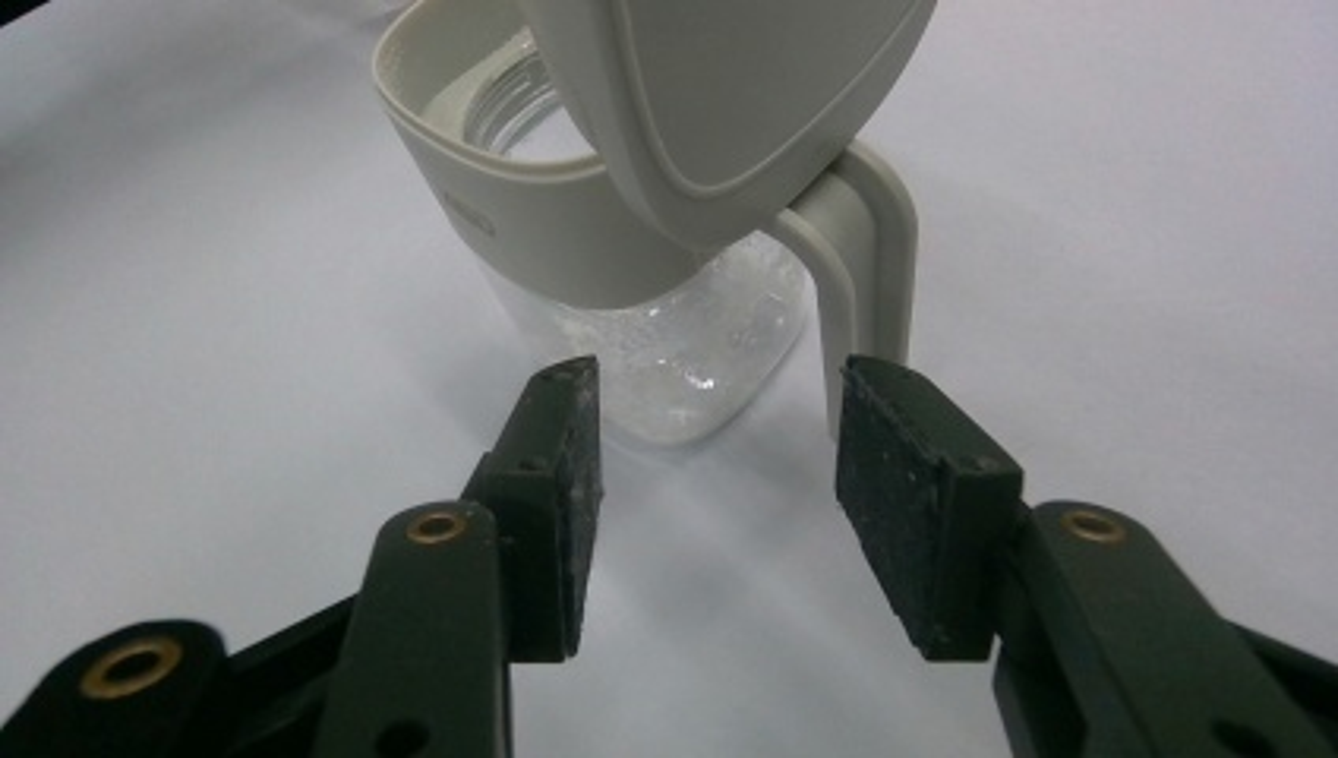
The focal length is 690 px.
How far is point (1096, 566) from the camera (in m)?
0.063
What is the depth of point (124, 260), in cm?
28.9
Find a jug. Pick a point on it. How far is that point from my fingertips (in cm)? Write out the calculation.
Where the fingertips would meet: at (722, 418), depth ≈ 11.2 cm
Jug: at (657, 200), depth ≈ 8.5 cm
Forward = object depth - fingertip depth = 8.5 - 11.2 = -2.7 cm
Right of the fingertips ≈ -1.0 cm
Down from the fingertips ≈ -2.8 cm
Straight-line distance = sqrt(forward^2 + right^2 + down^2) = sqrt((-2.7)^2 + (-1.0)^2 + (-2.8)^2) = 4.0 cm
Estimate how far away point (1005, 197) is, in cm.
21.9
